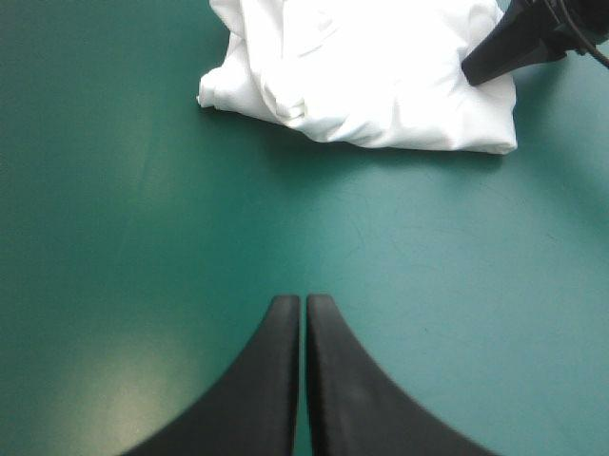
Measure the straight-line distance from the surface at (202,118) to the surface at (17,62). In cm, please. Format: JSON Answer: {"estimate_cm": 19}
I'd like the distance from the camera to the surface at (218,406). In cm, please. Format: JSON Answer: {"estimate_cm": 7}
Depth check: which is nearer the camera, the surface at (287,387) or the surface at (78,293)? Format: JSON Answer: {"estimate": "surface at (287,387)"}
Okay, the surface at (205,389) versus the surface at (17,62): which one's closer to the camera? Format: JSON Answer: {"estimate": "surface at (205,389)"}
If you measured straight from the surface at (533,249) to the surface at (78,293) with a ruler, what would you get? In cm, please. Format: JSON Answer: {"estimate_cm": 34}
Estimate the distance from the camera to the surface at (533,249). In cm, please. Format: JSON Answer: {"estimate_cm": 35}
